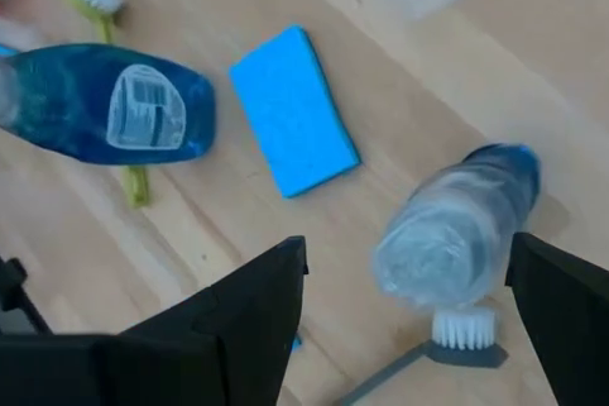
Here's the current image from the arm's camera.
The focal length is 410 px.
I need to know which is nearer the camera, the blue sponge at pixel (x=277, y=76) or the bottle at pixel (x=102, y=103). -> The bottle.
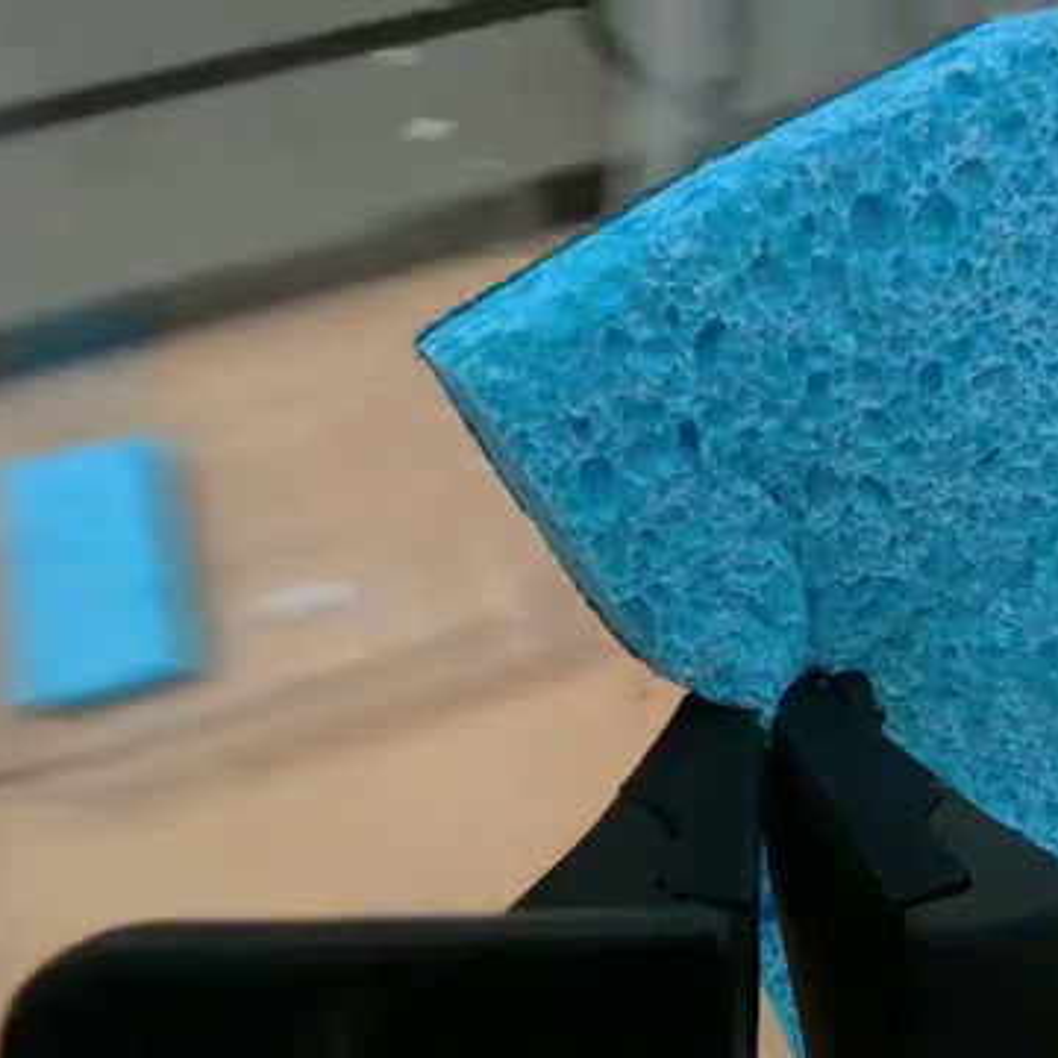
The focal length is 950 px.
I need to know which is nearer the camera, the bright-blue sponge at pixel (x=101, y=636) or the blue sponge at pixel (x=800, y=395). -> The blue sponge.
